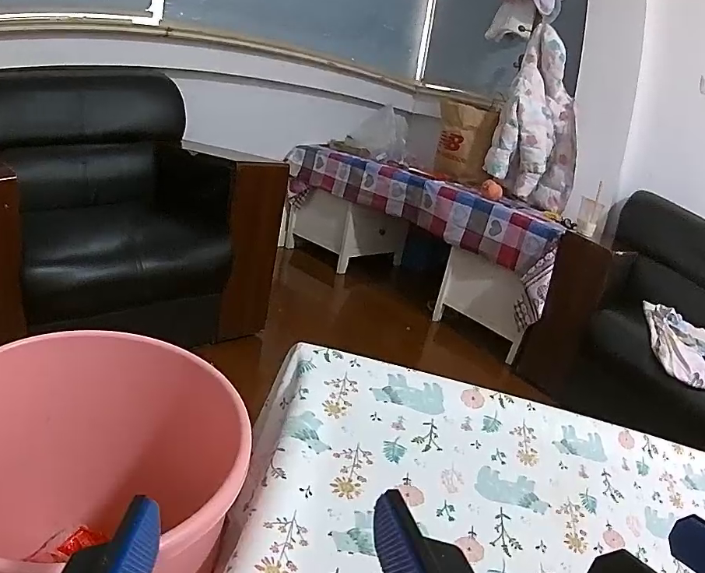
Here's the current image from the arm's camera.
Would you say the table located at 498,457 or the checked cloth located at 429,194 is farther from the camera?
the checked cloth
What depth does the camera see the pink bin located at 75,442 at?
0.335 meters
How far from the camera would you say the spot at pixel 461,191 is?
1.712 meters
